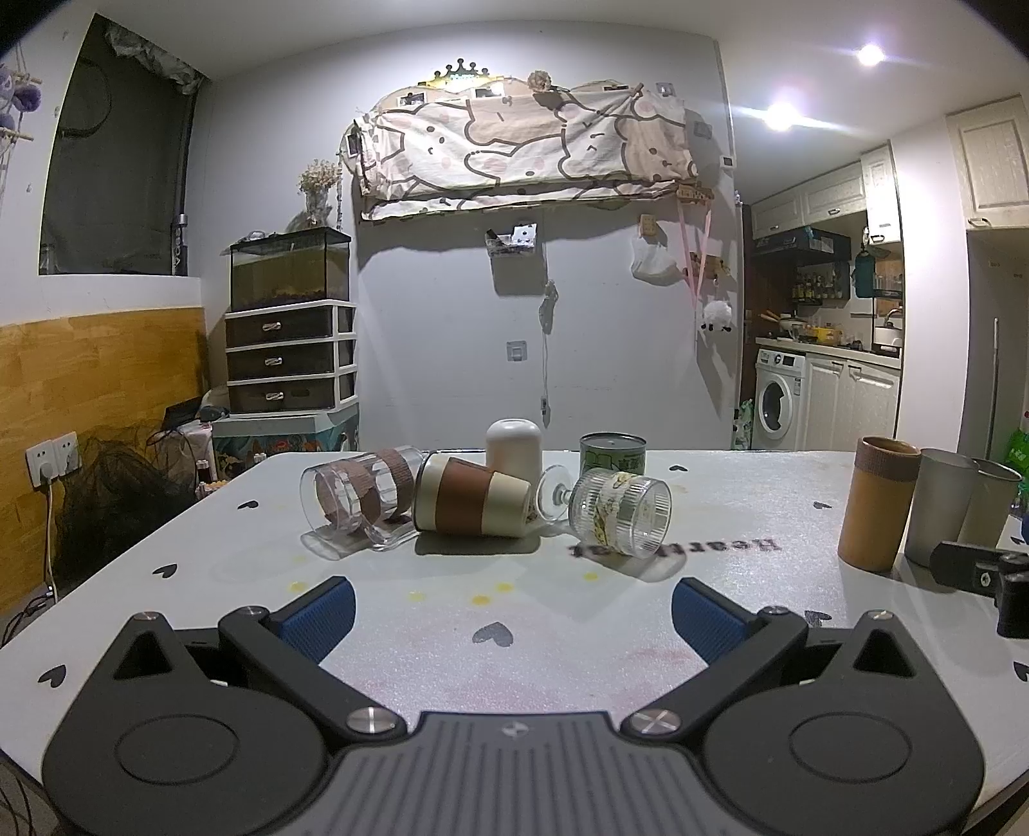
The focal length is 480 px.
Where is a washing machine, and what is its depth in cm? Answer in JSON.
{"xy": [778, 408], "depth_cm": 272.0}
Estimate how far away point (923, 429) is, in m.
1.418
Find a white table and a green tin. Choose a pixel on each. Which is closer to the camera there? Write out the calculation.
White table: at (193, 579), depth ≈ 35.8 cm
Green tin: at (612, 453), depth ≈ 47.0 cm
Comparison: 35.8 < 47.0
Closer to the camera: white table
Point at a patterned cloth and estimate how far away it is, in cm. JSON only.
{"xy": [521, 148], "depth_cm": 107.1}
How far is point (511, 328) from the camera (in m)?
1.253
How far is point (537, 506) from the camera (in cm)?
50.2
